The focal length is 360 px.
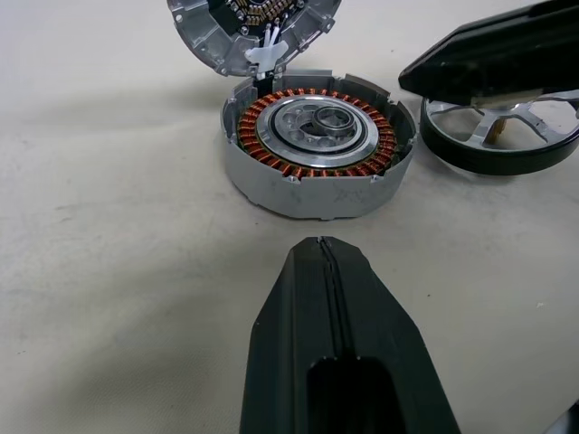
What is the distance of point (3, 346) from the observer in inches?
4.62

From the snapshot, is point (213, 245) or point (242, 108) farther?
point (242, 108)

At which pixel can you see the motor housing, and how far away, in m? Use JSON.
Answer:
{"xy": [317, 145], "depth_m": 0.163}

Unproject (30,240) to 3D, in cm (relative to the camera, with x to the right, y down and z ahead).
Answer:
(-10.7, 1.0, 14.6)

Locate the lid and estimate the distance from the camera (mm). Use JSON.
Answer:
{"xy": [253, 27], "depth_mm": 173}

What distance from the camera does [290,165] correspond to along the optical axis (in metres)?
0.155

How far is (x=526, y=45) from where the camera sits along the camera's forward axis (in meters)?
0.121

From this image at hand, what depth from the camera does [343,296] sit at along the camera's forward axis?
6.8cm

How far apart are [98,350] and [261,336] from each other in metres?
0.082

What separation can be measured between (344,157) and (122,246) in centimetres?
10.2

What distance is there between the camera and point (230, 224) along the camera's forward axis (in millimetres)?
159

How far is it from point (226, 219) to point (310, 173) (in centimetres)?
4.3

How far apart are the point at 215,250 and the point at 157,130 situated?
91 millimetres

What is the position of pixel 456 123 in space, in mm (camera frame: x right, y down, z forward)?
(106, -59, 224)

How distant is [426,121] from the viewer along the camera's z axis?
20.2 cm

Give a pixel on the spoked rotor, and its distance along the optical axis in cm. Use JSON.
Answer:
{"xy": [502, 136], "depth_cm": 21.7}

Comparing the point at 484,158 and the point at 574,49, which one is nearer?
the point at 574,49

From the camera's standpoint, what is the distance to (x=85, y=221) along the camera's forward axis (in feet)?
0.507

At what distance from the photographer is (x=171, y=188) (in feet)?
0.560

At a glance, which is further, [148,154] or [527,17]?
[148,154]
